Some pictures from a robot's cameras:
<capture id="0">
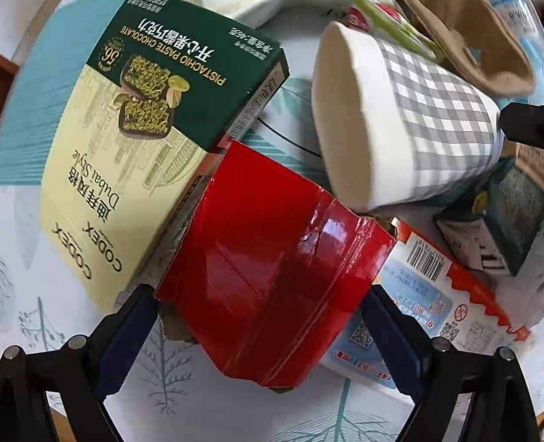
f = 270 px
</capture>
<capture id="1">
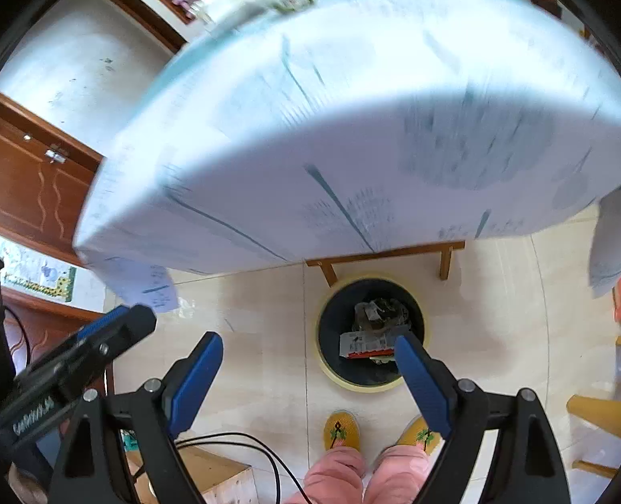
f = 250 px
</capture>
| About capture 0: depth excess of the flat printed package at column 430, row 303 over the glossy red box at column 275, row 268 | 1in |
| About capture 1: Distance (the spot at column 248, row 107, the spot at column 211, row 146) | 1in |
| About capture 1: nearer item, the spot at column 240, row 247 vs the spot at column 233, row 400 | the spot at column 240, row 247 |
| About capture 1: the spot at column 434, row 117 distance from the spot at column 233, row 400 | 39in |
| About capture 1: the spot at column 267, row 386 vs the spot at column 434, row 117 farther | the spot at column 267, row 386 |
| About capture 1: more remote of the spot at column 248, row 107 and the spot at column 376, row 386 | the spot at column 376, row 386 |
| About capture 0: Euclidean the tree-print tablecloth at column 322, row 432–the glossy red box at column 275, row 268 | 4in |
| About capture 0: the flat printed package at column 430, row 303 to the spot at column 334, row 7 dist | 7in |
